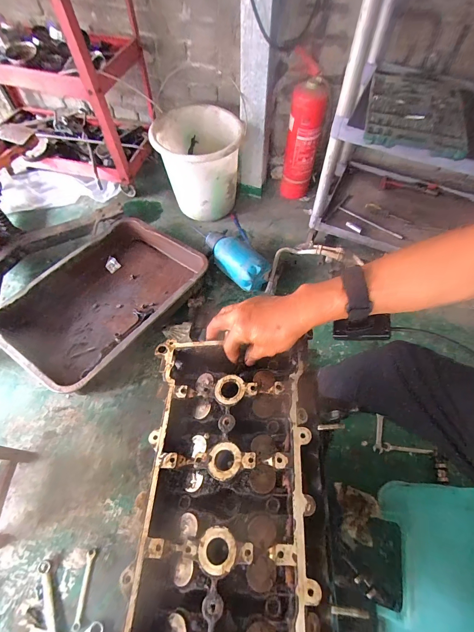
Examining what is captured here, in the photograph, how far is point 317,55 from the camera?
1.147m

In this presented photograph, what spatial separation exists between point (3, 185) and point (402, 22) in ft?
5.018

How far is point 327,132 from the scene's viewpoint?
121.8cm

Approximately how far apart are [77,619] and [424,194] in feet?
5.656

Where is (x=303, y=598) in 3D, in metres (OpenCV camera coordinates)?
(0.062, 0.262, 0.249)

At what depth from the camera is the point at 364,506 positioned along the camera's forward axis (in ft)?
2.293

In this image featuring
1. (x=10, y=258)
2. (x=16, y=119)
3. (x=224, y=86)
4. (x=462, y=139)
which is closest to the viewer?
(x=462, y=139)

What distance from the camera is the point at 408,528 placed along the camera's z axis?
0.592 meters

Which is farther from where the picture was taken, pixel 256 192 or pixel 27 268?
pixel 256 192

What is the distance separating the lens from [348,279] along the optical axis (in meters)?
0.327

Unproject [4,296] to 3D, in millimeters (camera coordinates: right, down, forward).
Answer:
(-803, -59, 1110)

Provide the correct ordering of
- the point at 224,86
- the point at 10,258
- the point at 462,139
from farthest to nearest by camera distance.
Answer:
the point at 224,86
the point at 10,258
the point at 462,139

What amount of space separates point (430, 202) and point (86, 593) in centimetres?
168.5

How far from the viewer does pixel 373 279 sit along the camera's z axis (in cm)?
31.9

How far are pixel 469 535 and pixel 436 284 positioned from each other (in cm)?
47.1

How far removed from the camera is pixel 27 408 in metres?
0.887

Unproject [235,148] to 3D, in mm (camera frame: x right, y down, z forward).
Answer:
(1, -566, 1094)

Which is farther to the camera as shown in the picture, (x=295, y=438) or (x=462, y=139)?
(x=462, y=139)

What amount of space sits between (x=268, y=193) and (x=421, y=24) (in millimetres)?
676

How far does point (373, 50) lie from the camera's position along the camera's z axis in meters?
1.002

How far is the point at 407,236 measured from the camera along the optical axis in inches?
43.43

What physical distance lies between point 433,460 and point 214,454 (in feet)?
2.552
